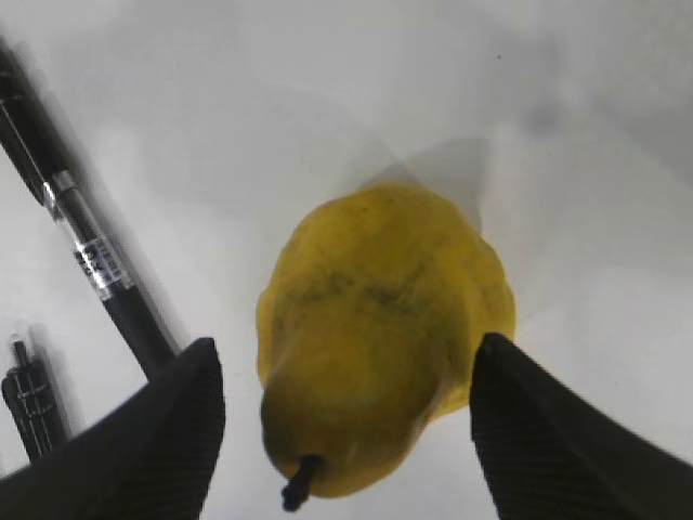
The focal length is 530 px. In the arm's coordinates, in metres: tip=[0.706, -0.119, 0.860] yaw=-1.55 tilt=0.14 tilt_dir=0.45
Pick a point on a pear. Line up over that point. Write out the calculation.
Pear: at (384, 326)
Where the gripper would land: (343, 350)
Error right in the picture: about 0.008 m
Error up in the picture: about 0.009 m
Picture right, in the arm's axes = (cos(yaw), sin(yaw)) = (cos(-1.55), sin(-1.55)) = (0.021, -1.000)
Picture up, in the arm's axes = (-sin(yaw), cos(yaw)) = (1.000, 0.021)
Move = error right * picture right + error up * picture up = 0.008 * (0.021, -1.000) + 0.009 * (1.000, 0.021) = (0.009, -0.008) m
Target = tip + move = (0.706, -0.119) + (0.009, -0.008) = (0.715, -0.127) m
Length of the move = sqrt(0.009^2 + (-0.008)^2) = 0.012 m
Lined up to begin with (within 0.02 m)? 0.012 < 0.02, so yes
